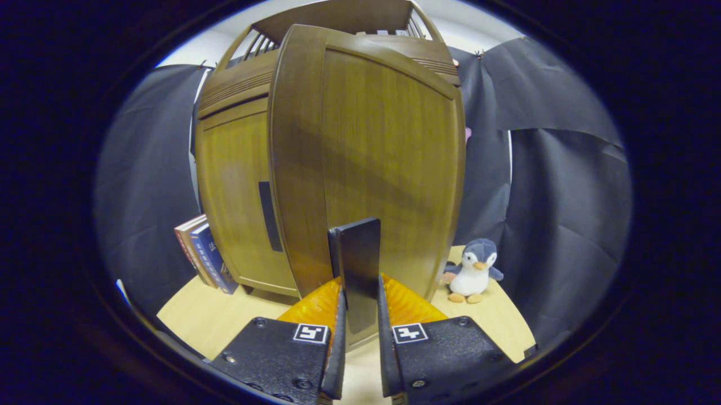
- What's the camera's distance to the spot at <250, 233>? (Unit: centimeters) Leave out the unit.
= 34.0
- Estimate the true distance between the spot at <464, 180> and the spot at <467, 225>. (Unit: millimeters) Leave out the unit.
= 296
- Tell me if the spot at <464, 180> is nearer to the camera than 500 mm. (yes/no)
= No
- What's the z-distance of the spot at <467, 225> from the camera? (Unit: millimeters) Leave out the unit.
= 893
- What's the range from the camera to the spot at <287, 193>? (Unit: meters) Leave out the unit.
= 0.128
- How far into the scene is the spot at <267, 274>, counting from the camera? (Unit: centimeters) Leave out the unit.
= 38.2
